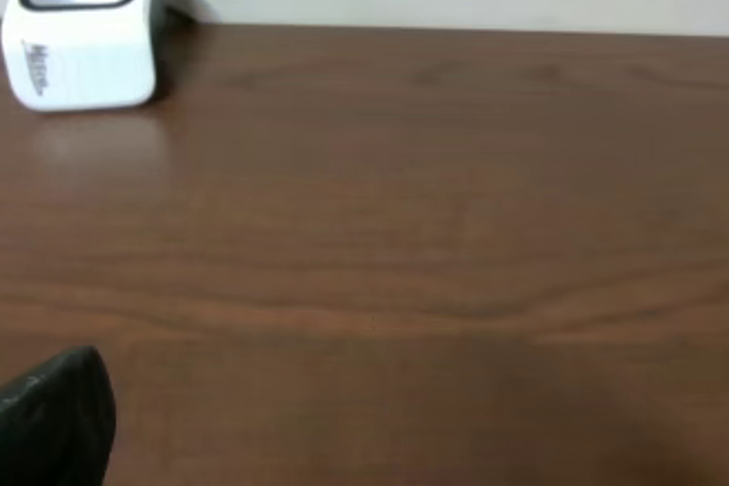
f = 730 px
Operator: Are my finger tips less than 70 centimeters off from the white barcode scanner at column 83, row 16? True or false?
Robot: True
